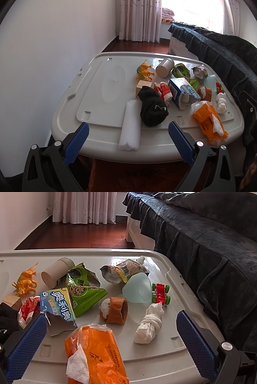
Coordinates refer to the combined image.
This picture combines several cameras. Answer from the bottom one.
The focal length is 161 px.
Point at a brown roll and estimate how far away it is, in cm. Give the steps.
Position in the image: (114, 310)
Endpoints: (112, 323), (115, 296)
Size in pixels = sqrt((115 - 112)**2 + (323 - 296)**2) = 27 px
True size ~ 4.9 cm
Depth = focal length * true size / size in pixels = 161 * 4.9 / 27 = 29.2 cm
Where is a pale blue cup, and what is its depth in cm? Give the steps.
Position in the image: (137, 288)
Endpoints: (122, 288), (151, 288)
Size in pixels = 151 - 122 = 29 px
True size ~ 6.2 cm
Depth = focal length * true size / size in pixels = 161 * 6.2 / 29 = 34.4 cm
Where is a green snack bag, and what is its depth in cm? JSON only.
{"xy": [83, 292], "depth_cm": 31.1}
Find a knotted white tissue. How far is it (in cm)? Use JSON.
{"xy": [149, 323], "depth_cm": 24.9}
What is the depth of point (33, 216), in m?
1.438
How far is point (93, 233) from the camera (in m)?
1.701
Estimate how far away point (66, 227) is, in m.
1.824
